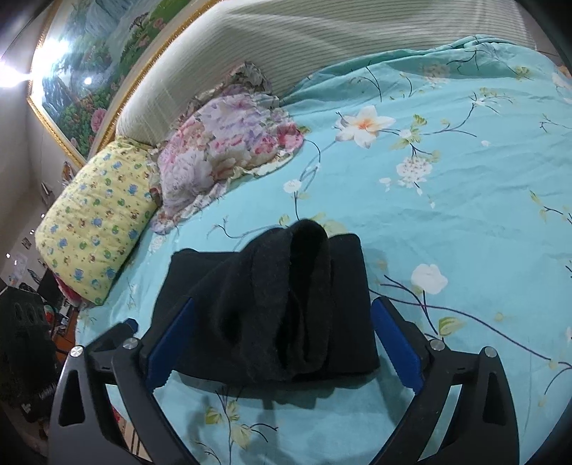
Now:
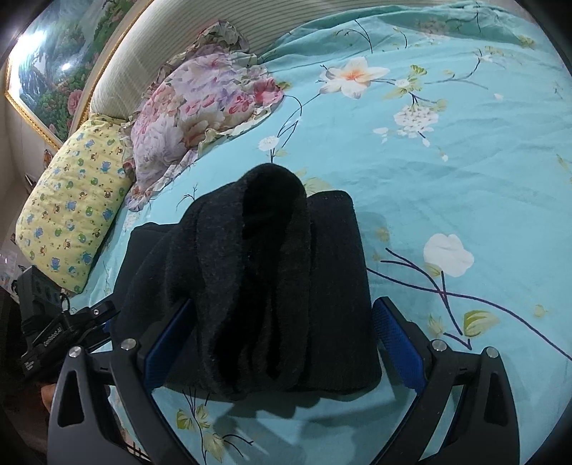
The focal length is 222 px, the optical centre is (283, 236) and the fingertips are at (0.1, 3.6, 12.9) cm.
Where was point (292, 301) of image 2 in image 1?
[318, 311]
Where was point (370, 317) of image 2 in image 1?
[371, 323]
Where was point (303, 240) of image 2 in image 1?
[325, 271]
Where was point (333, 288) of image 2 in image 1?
[345, 303]
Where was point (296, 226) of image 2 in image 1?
[321, 261]
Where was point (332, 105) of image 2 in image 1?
[346, 154]
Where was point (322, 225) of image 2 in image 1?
[338, 259]
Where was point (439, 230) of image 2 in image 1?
[424, 261]
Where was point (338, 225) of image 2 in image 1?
[350, 260]
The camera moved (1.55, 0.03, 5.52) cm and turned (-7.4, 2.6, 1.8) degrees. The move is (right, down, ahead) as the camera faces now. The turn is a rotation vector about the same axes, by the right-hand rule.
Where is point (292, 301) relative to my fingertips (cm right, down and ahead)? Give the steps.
Match in image 1: (318, 311)
Lens distortion: too large to triangulate
Depth ≈ 10.7 cm
Right of the camera = (x − centre x) × depth ÷ focal length = (292 − 283) × 10.7 ÷ 222 = 0.4 cm
Down from the camera = (y − centre y) × depth ÷ focal length = (301 − 236) × 10.7 ÷ 222 = 3.1 cm
From the fingertips = (right, down, depth) − fingertips = (0.4, 3.1, 10.7) − (0.1, 3.6, 12.9) = (0.3, -0.5, -2.2) cm
Would the fingertips close on that exact spot? yes
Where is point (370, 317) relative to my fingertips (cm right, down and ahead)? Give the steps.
Match in image 1: (371, 323)
Lens distortion: too large to triangulate
Depth ≈ 10.9 cm
Right of the camera ≈ 4.7 cm
Down from the camera ≈ 4.4 cm
From the fingertips = (right, down, depth) − fingertips = (4.7, 4.4, 10.9) − (0.1, 3.6, 12.9) = (4.6, 0.8, -2.0) cm
Would the fingertips close on that exact spot? maybe
